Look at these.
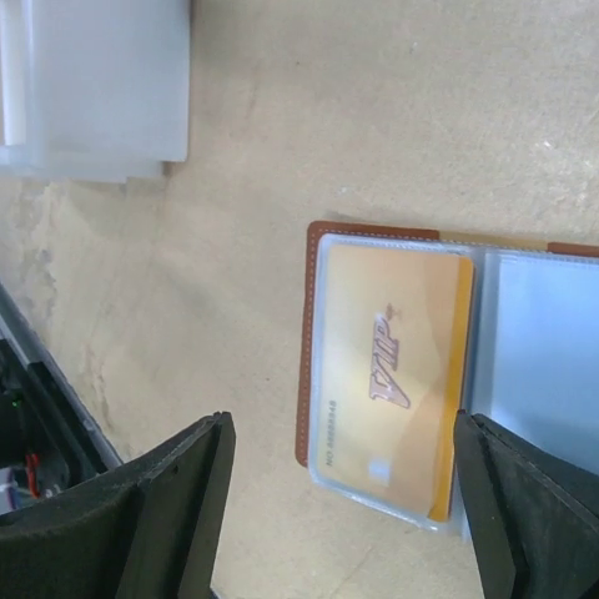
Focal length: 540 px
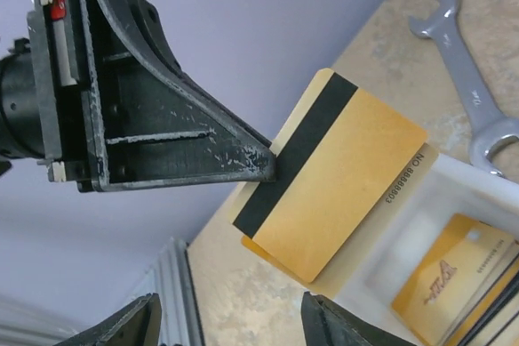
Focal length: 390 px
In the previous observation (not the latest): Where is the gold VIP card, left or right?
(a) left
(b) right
(b) right

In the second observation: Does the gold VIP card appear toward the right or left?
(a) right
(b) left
(a) right

